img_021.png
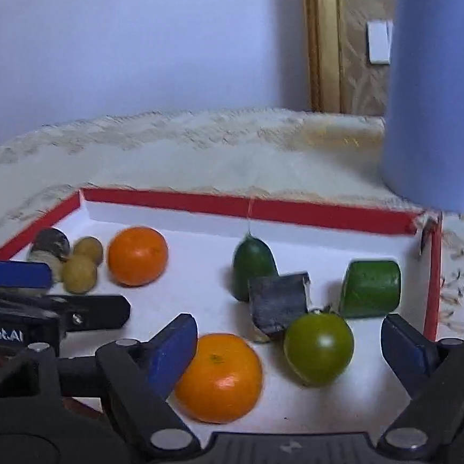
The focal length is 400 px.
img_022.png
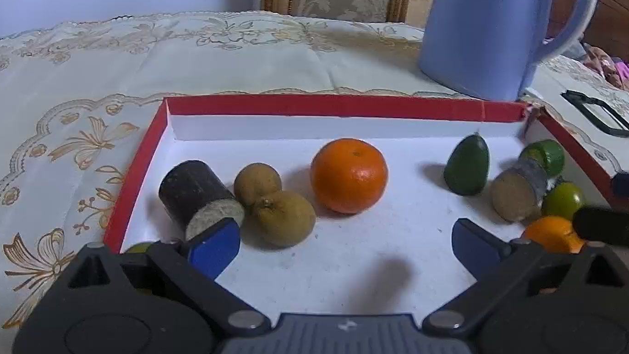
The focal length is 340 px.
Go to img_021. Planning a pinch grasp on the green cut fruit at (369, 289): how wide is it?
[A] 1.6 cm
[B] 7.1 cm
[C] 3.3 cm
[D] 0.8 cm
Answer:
C
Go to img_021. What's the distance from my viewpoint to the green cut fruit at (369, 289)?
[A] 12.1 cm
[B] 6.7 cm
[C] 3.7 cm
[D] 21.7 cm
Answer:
D
